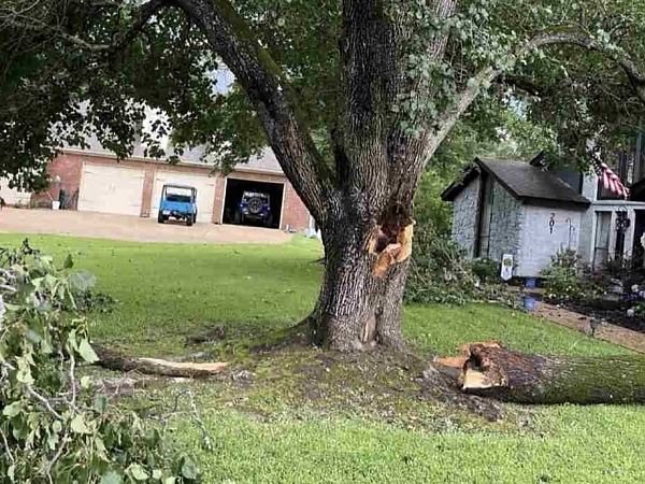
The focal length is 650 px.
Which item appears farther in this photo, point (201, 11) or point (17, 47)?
point (17, 47)

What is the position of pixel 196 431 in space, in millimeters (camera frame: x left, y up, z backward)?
(755, -1134, -3863)

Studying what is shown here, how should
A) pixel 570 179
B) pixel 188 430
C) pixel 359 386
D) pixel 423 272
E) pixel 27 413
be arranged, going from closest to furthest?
pixel 27 413 < pixel 188 430 < pixel 359 386 < pixel 423 272 < pixel 570 179

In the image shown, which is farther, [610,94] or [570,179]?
[570,179]

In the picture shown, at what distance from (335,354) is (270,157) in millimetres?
27953

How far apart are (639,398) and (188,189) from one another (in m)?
26.7

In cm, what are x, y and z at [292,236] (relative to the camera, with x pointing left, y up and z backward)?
(134, 27, -2938)

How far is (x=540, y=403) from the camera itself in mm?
5070

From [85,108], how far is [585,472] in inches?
348

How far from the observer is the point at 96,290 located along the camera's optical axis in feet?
32.4

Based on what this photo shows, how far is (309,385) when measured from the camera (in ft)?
15.9

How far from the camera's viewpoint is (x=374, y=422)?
4.37 m

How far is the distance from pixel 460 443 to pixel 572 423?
115 cm

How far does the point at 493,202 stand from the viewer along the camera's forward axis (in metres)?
18.0

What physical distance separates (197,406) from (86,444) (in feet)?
8.21

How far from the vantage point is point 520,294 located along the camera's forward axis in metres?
13.9

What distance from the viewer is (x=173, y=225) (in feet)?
93.5

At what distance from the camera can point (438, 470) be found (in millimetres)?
3500

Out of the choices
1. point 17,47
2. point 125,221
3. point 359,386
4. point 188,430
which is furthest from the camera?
point 125,221

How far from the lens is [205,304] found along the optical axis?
9266mm

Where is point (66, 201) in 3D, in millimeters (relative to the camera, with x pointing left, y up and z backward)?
(12058, 1896, -30406)

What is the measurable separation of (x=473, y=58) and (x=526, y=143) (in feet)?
42.8

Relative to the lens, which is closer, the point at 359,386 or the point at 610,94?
the point at 359,386
